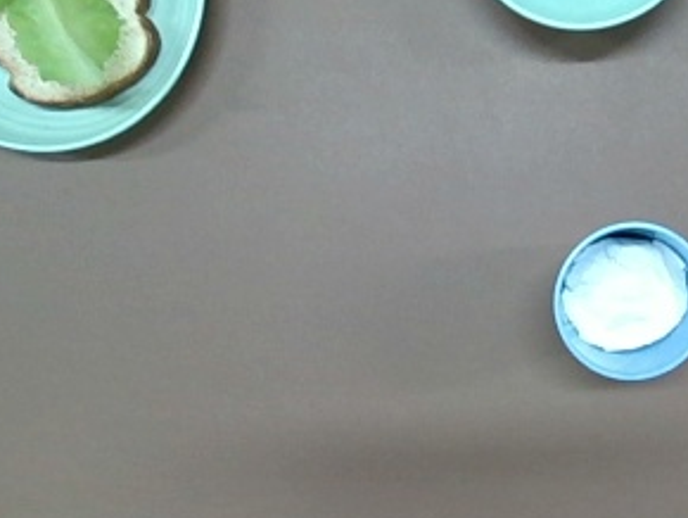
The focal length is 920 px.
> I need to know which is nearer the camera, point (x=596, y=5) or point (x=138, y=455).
point (x=596, y=5)
